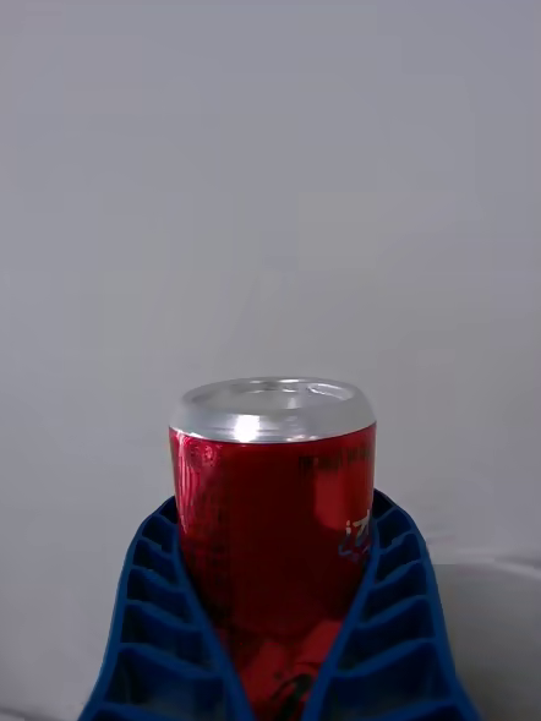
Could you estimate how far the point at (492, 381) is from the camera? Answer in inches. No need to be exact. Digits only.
10

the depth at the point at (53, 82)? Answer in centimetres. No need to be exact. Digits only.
29

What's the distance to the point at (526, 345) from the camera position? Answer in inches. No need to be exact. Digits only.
9

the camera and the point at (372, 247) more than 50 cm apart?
no

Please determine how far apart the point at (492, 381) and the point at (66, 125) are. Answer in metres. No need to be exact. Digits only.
0.29

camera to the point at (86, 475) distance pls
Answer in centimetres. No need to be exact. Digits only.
37

